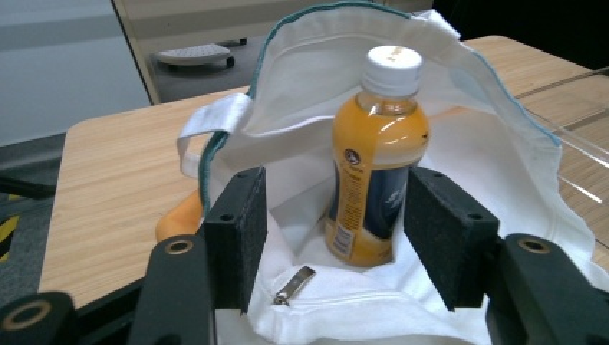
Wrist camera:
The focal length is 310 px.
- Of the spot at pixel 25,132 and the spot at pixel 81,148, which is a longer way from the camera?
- The spot at pixel 25,132.
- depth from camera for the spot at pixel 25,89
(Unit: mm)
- 1129 mm.
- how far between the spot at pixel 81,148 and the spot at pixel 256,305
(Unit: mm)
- 335 mm.
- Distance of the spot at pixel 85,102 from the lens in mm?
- 1244 mm.
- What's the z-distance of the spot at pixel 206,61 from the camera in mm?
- 1785 mm.
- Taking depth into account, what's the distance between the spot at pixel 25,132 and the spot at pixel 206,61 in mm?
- 918 mm.
